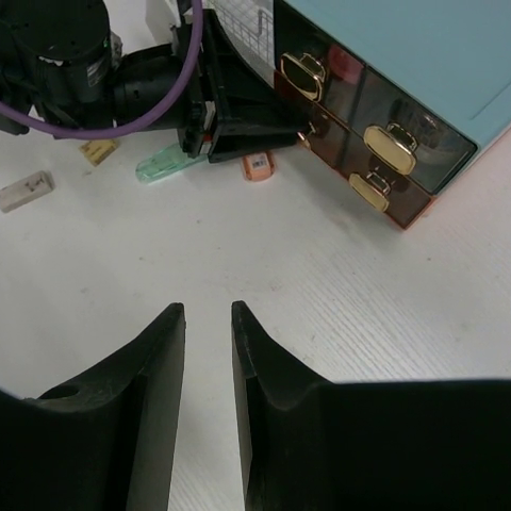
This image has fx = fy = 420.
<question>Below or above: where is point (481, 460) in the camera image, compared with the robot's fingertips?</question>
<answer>below</answer>
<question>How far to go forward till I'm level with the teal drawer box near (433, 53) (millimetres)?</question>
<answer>169 mm</answer>
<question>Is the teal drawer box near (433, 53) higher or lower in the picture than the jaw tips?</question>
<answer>higher</answer>
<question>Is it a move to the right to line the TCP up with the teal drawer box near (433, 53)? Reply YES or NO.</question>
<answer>YES</answer>
